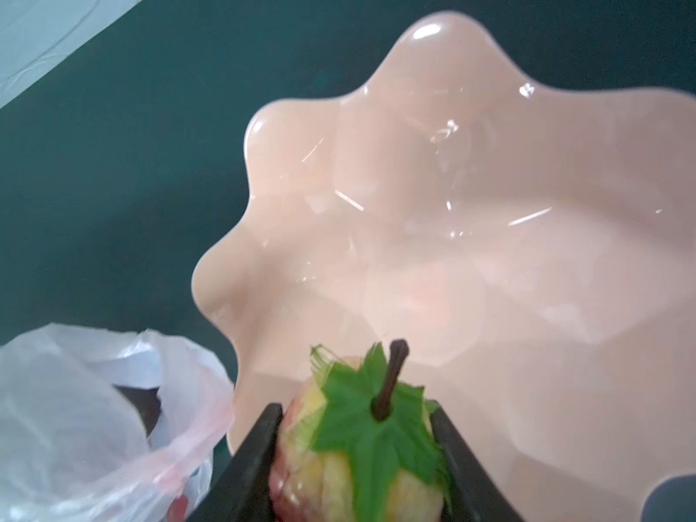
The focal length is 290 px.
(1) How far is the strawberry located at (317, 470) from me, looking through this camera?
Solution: 0.068 m
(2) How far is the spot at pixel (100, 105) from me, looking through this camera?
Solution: 0.300 m
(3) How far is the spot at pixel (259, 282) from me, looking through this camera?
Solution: 0.195 m
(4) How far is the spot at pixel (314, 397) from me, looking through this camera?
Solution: 0.078 m
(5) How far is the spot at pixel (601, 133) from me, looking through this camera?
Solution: 0.120 m
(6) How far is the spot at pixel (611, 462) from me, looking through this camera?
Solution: 0.134 m
